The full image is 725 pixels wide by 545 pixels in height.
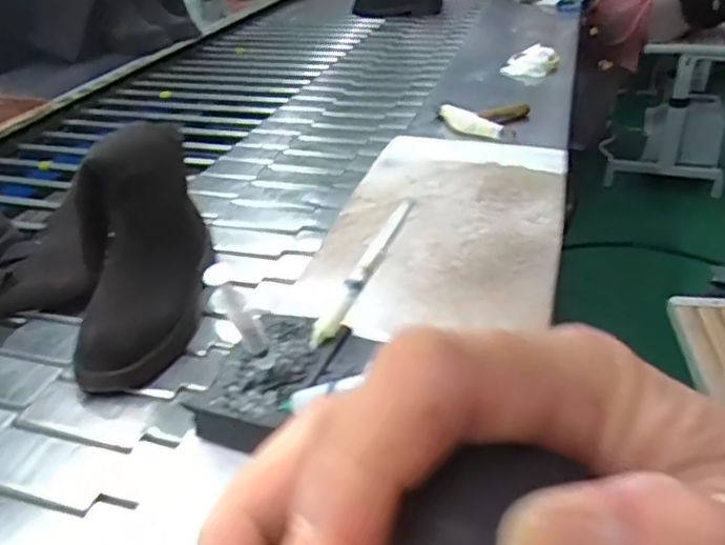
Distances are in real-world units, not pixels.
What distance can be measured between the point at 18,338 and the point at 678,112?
7.051 feet

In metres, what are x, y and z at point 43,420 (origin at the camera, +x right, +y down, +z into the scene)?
(-0.286, 0.132, 0.596)

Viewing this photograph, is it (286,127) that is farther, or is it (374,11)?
(374,11)

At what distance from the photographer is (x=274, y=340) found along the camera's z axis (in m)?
0.541

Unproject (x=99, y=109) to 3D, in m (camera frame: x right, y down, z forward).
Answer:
(-0.542, -0.334, 1.372)

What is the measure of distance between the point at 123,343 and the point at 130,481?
0.147 metres

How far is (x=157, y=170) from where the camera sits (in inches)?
27.59

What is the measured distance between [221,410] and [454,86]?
0.867 metres

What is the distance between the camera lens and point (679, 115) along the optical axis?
87.57 inches

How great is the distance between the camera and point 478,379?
120 mm

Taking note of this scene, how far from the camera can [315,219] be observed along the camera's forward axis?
36.57 inches

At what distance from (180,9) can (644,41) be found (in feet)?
4.945

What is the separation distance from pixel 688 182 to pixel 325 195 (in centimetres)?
187.1

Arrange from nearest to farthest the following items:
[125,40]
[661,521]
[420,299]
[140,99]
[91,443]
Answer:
[661,521], [91,443], [420,299], [140,99], [125,40]

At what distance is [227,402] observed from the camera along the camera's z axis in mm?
477

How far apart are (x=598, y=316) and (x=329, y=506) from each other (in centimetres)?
201.8

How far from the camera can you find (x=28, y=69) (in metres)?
1.619

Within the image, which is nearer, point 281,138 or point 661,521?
point 661,521

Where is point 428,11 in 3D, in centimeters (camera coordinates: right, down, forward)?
(20.0, -79.7, 203.1)

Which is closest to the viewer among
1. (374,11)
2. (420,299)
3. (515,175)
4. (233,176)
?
(420,299)

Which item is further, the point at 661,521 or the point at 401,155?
the point at 401,155

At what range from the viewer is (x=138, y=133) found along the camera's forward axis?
67.3 cm

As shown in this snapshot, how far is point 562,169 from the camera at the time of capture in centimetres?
87.1
